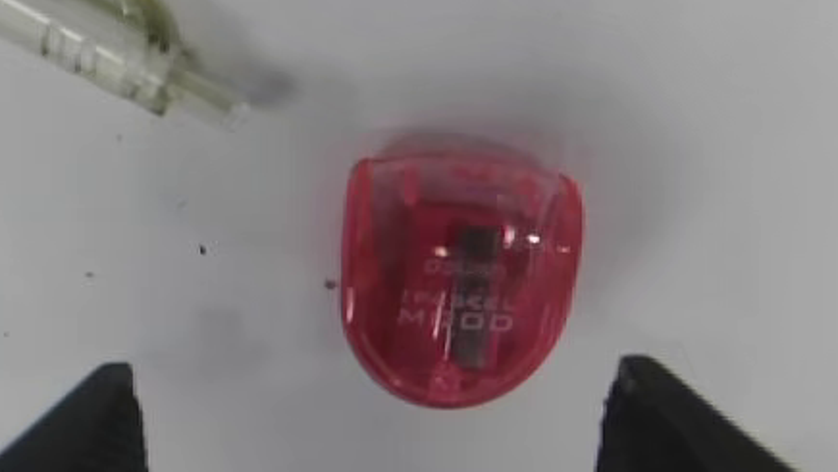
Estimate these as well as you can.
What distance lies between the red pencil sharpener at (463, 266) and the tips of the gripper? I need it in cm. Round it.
About 3 cm

